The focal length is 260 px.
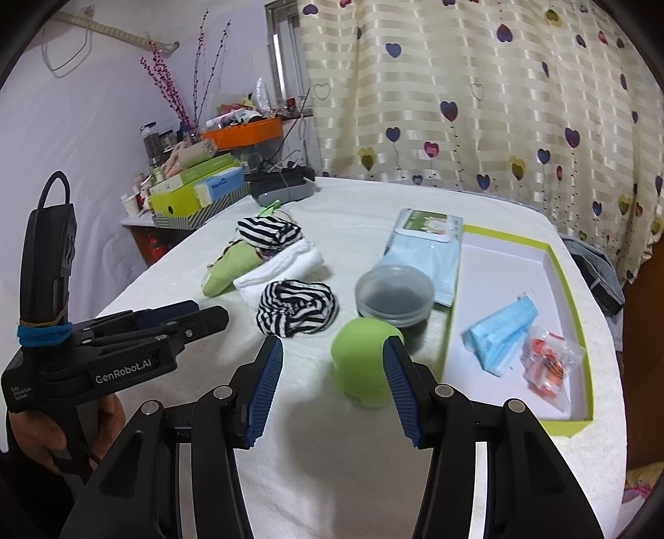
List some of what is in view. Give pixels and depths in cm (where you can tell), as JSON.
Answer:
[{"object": "green-rimmed tray", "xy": [570, 307]}, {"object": "lidded dark jar", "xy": [394, 296], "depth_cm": 20.6}, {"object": "green rounded container", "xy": [363, 365], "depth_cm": 15.8}, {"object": "small clear bag", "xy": [548, 363]}, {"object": "pale blue packet", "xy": [428, 244], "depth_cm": 24.8}]

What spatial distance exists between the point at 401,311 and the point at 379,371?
2.21 inches

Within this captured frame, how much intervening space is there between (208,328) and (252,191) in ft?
1.54

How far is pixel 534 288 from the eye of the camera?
10.10 inches

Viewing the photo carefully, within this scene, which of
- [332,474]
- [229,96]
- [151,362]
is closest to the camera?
[151,362]

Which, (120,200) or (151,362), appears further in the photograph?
(120,200)

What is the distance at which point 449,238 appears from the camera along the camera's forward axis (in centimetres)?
24.6

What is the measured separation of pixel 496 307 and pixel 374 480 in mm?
222

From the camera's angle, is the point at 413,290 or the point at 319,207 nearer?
the point at 413,290

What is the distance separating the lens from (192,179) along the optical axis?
0.59 metres

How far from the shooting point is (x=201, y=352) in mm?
248

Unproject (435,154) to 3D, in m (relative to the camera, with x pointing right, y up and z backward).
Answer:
(0.312, 0.367, -0.652)

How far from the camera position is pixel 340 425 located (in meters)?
0.18

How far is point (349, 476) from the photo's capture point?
14.2 cm

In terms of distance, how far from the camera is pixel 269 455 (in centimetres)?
15.9

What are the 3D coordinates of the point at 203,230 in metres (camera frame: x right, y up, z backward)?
(-0.280, 0.106, -0.511)

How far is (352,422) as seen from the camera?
0.583 feet

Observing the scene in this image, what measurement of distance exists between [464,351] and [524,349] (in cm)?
6.5
